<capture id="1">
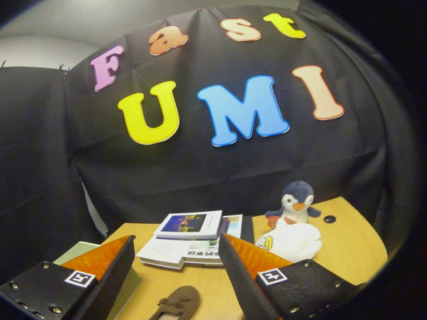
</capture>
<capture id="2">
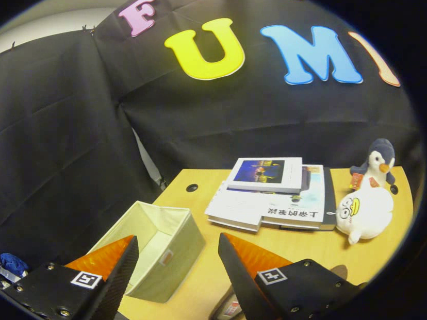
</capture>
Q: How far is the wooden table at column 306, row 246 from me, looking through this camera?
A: 34.6 cm
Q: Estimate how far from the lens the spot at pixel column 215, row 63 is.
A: 61.5 cm
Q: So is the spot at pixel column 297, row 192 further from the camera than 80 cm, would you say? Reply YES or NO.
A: NO
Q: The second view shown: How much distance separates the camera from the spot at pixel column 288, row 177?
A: 48.4 cm
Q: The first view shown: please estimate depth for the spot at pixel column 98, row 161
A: 89.3 cm
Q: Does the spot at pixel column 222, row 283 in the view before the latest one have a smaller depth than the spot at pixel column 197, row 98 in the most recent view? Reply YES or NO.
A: YES
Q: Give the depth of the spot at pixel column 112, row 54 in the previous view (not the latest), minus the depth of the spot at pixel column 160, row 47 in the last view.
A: 13.7 cm
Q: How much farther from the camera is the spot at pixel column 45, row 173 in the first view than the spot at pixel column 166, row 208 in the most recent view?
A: 26.5 cm
